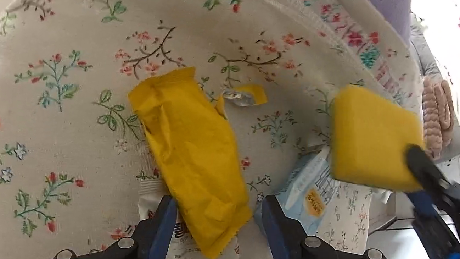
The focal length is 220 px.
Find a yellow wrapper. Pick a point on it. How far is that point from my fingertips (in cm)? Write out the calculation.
Where the fingertips would meet: pixel (220, 202), depth ≈ 13.1 cm
Yellow wrapper: pixel (192, 141), depth ≈ 13.1 cm
Forward = object depth − fingertip depth = 13.1 − 13.1 = 0.0 cm
Right of the fingertips ≈ -1.7 cm
Down from the fingertips ≈ -3.7 cm
Total distance = √(forward² + right² + down²) = √(0.0² + (-1.7)² + (-3.7)²) = 4.1 cm
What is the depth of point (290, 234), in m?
0.084
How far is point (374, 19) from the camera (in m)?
0.122
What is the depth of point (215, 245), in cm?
13.3
